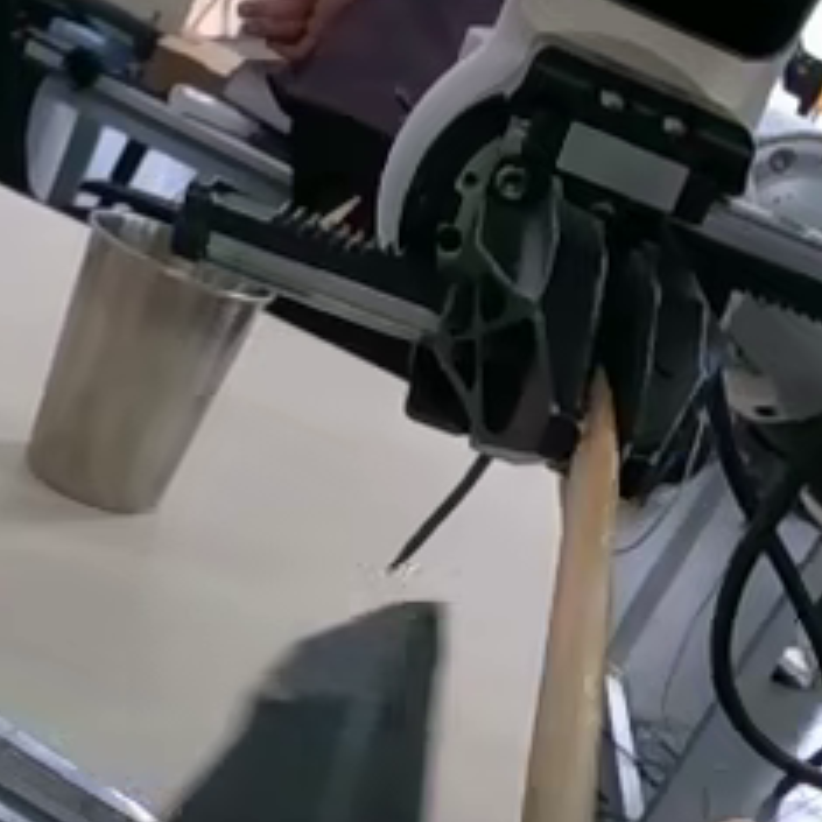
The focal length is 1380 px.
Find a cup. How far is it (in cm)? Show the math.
Location: (145, 362)
Opposite edges: (60, 329), (207, 411)
Apparent size = √((207 − 60)² + (411 − 329)²) = 168 px
Actual size ≈ 5.5 cm
Depth = focal length × actual size ÷ apparent size = 1380 × 5.5 ÷ 168 = 45.2 cm
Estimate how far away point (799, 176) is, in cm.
29.3
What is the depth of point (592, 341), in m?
0.18
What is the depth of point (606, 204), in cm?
21.1
